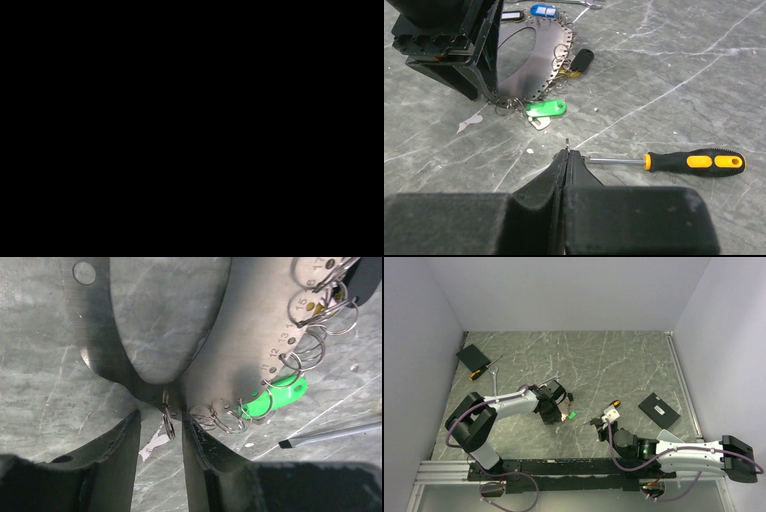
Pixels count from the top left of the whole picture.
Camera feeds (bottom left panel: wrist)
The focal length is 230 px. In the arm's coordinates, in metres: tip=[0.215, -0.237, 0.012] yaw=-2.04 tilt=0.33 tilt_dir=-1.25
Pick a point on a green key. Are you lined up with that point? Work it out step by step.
Green key: at (277, 395)
Spot straight below the gripper: (160, 412)
Gap right in the image ≈ 0.079 m
Gap up in the image ≈ 0.006 m
Image right, in the arm's axes = (cos(yaw), sin(yaw)) = (cos(-2.04), sin(-2.04)) = (-0.452, -0.892)
Image up, in the arm's axes = (-sin(yaw), cos(yaw)) = (0.892, -0.452)
Move = gap right × image right + gap up × image up = 0.079 × (-0.452, -0.892) + 0.006 × (0.892, -0.452) = (-0.030, -0.073) m
New position = tip + move = (0.215, -0.237) + (-0.030, -0.073) = (0.185, -0.310) m
Length of the move = √((-0.030)² + (-0.073)²) = 0.079 m
Lined up (within 0.02 m)? 0.079 ≥ 0.02, so no
